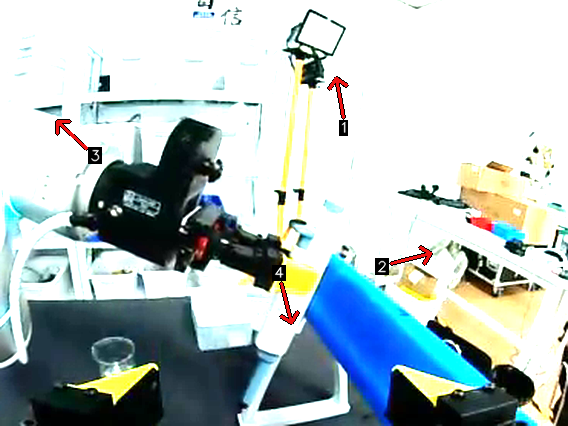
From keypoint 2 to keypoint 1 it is 1.88 m.
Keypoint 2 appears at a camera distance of 2.98 m.
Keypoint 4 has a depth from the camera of 0.27 m.
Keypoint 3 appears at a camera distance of 0.23 m.
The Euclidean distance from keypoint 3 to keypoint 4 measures 0.28 m.
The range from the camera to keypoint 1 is 2.41 m.
